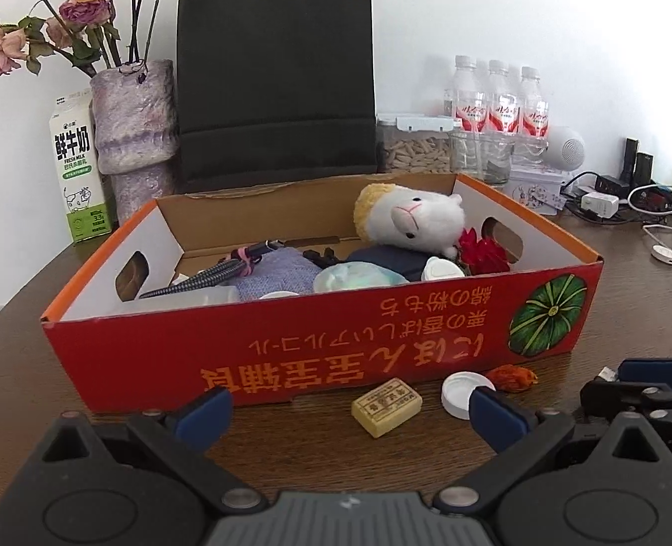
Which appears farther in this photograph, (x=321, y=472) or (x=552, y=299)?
(x=552, y=299)

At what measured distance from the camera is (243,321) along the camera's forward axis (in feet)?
0.54

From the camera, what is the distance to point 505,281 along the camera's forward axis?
6.89 inches

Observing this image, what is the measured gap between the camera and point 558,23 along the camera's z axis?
472 mm

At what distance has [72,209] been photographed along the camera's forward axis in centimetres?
46.6

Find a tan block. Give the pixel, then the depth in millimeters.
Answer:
(387, 406), 178 millimeters

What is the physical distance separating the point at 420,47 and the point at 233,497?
617mm

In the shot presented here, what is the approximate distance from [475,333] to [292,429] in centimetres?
11.1

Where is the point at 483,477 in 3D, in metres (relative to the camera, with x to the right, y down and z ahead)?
(0.029, 0.040, 0.061)

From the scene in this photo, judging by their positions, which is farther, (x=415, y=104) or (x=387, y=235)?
(x=415, y=104)

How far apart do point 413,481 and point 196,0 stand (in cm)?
55.0

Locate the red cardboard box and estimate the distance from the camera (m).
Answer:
[305, 358], 0.180 m

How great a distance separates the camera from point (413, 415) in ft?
0.60

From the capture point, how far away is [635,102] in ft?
1.75

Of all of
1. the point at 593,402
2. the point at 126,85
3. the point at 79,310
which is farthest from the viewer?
the point at 126,85

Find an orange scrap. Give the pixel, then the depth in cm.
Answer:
(512, 378), 19.0 cm

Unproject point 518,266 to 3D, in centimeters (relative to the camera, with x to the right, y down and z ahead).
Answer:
(14.5, -0.7, 27.3)

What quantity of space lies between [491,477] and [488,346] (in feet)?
0.49

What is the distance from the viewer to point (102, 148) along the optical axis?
41.9 cm

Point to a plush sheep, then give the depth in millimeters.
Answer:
(415, 216), 262 millimeters

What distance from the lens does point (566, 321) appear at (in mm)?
200

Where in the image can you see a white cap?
[461, 394]
